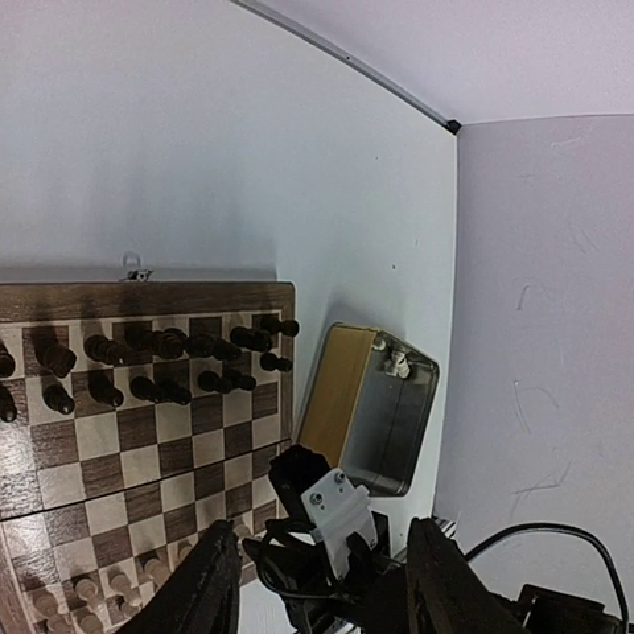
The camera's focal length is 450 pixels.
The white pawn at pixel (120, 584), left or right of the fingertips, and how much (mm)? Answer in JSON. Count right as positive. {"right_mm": -153}
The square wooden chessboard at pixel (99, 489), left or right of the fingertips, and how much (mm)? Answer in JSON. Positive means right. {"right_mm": -154}
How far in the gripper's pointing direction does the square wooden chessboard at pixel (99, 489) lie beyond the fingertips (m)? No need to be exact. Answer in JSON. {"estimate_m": 0.12}
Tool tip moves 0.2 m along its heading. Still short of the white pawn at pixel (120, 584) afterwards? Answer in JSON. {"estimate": false}
